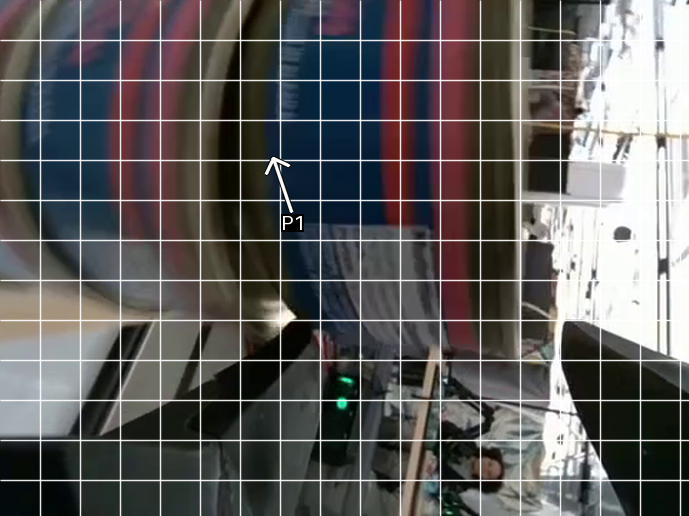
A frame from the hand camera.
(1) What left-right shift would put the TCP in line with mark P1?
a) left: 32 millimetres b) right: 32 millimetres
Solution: a
